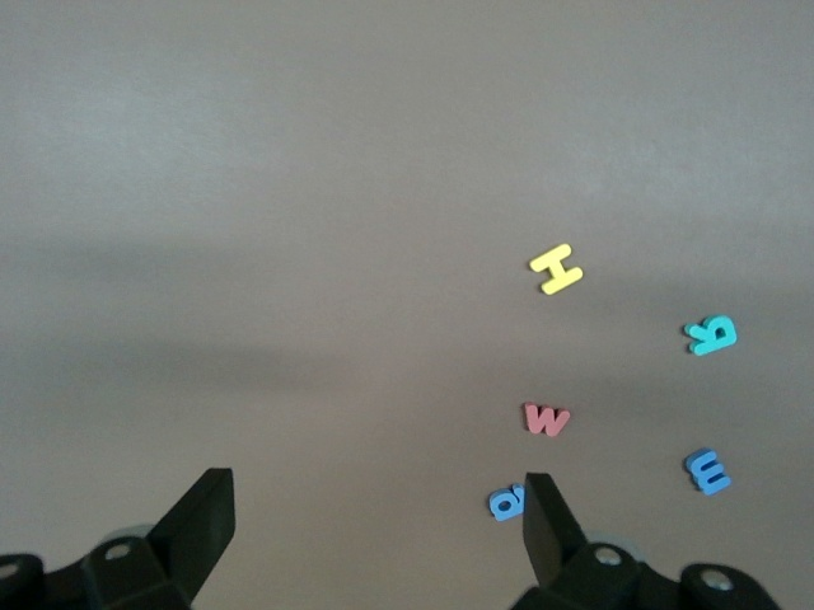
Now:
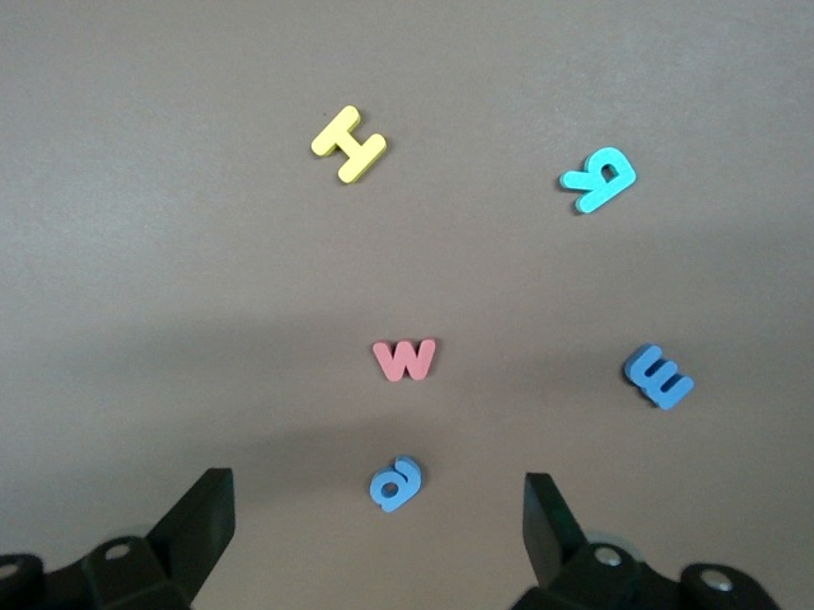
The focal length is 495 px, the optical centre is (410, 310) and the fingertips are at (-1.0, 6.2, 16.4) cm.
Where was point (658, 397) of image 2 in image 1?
[704, 486]
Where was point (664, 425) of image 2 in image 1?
[701, 504]
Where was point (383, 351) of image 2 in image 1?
[532, 410]
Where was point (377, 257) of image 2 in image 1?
[549, 346]
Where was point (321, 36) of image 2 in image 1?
[559, 192]
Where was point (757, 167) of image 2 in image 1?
out of view
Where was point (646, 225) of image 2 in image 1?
[732, 372]
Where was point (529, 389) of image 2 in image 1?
[620, 459]
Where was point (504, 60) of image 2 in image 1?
[674, 239]
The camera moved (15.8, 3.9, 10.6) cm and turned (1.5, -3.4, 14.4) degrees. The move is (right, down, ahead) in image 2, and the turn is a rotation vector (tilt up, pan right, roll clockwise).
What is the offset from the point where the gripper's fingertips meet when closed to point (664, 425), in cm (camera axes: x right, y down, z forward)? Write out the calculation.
Match in image 1: (701, 504)
Lens distortion: small
Without the rotation = (701, 504) rotated by (-1.5, 3.4, -14.4) degrees = (788, 441)
Disparity in x = 788 - 664 = 124 px
Pixels from centre = 788 - 410 = 378 px
Depth = (focal length * move right - pixels from centre * move ahead) / disparity = (495 * 15.8 - 378 * 10.6) / 124 = (7821 - 4006.8) / 124 = 3814.2 / 124 = 30.8 cm
Right of the camera ~ 16.0 cm
Down from the camera ~ 7.2 cm
From the fingertips = (right, down, depth) - fingertips = (16.0, 7.2, 30.8) - (-1.0, 6.2, 16.4) = (17.0, 1.0, 14.4) cm
Would closing now pinch that exact spot? no
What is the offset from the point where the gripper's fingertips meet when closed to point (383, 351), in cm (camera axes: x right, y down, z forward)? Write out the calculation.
Match in image 1: (532, 410)
Lens distortion: small
Without the rotation = (532, 410) rotated by (-1.5, 3.4, -14.4) degrees = (587, 387)
Disparity in x = 587 - 383 = 204 px
Pixels from centre = 587 - 410 = 177 px
Depth = (focal length * move right - pixels from centre * move ahead) / disparity = (495 * 15.8 - 177 * 10.6) / 204 = (7821 - 1876.2) / 204 = 5944.8 / 204 = 29.1 cm
Right of the camera = (x - centre x) * depth / focal length = (383 - 410) * 29.1 / 495 = -1.6 cm
Down from the camera = (y - centre y) * depth / focal length = (351 - 310) * 29.1 / 495 = 2.4 cm
From the fingertips = (right, down, depth) - fingertips = (-1.6, 2.4, 29.1) - (-1.0, 6.2, 16.4) = (-0.6, -3.8, 12.7) cm
Would closing now pinch that exact spot? no
